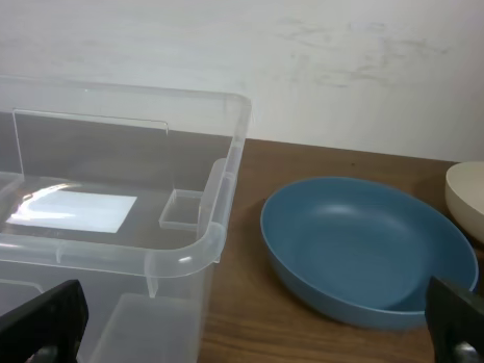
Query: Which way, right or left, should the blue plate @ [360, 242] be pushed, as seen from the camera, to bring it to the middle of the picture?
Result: Left
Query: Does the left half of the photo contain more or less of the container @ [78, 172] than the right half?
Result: More
